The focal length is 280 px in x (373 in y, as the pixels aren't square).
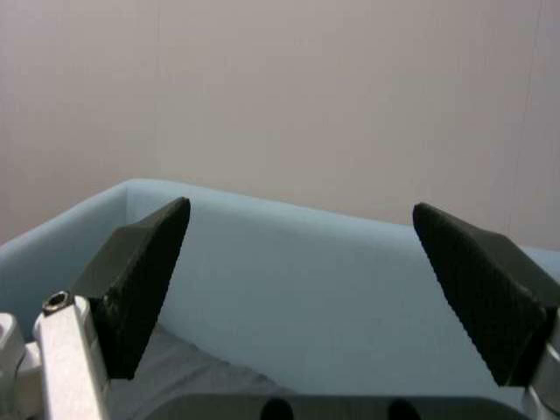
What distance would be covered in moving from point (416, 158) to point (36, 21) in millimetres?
1733

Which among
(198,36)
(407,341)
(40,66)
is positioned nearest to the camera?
(407,341)

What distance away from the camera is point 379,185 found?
790 mm

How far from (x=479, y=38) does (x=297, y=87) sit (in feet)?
1.511

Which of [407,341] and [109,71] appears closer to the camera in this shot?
[407,341]

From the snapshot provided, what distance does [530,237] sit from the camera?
66.5cm

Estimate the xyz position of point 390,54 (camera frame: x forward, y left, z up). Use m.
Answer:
(0.748, -0.299, 0.311)

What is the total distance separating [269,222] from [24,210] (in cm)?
156.4

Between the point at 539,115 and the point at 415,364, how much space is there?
0.511 m

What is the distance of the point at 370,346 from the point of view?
69.1cm

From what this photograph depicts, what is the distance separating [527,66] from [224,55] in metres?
0.822

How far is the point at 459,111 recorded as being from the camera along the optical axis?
0.699 m

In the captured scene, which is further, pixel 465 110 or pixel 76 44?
pixel 76 44

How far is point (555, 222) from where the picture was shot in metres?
0.646

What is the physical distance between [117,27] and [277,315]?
42.04 inches

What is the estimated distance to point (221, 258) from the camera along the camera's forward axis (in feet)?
2.817

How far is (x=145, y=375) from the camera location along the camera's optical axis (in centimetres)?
66.5

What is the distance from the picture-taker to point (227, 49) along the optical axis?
3.095 ft

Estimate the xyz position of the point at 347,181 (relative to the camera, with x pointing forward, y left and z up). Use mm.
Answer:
(823, -202, 64)

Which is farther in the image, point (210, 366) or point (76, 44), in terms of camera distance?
point (76, 44)

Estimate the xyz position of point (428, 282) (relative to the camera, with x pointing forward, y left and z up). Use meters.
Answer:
(0.634, -0.338, -0.120)

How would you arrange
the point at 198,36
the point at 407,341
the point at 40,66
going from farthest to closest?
the point at 40,66 → the point at 198,36 → the point at 407,341

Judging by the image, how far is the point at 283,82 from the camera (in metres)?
0.874
